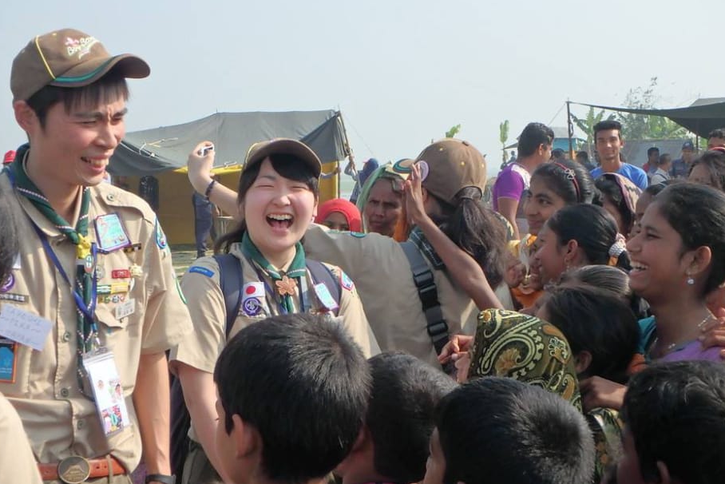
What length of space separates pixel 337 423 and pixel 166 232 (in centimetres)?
1949

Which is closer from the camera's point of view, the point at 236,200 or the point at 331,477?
the point at 331,477

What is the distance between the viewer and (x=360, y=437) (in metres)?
2.16

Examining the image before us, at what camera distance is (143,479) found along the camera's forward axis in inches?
134

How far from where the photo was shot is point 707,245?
2.94 meters

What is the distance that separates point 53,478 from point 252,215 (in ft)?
3.69

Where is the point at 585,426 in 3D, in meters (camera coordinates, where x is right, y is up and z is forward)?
(0.52, -0.43, 1.92)

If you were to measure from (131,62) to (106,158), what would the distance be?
0.31 metres

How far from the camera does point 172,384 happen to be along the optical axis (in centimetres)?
314

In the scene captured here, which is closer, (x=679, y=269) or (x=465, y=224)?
(x=679, y=269)

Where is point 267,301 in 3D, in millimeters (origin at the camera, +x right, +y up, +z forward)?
(-339, -211, 2889)

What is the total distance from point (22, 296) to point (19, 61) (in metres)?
0.73

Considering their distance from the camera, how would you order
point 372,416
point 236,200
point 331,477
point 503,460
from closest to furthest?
point 503,460 → point 372,416 → point 331,477 → point 236,200

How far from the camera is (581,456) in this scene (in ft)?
6.07

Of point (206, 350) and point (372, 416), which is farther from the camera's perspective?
point (206, 350)

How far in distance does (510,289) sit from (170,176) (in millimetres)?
18002

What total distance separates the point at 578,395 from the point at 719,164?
2.94 m

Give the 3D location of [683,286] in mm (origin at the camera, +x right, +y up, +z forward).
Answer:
(1153, -160, 2947)

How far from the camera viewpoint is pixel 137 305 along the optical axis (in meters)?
2.64

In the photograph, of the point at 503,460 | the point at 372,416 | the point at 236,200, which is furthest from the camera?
the point at 236,200

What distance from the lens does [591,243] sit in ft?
12.6

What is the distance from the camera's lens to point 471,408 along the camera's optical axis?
187 centimetres

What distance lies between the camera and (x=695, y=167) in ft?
16.0
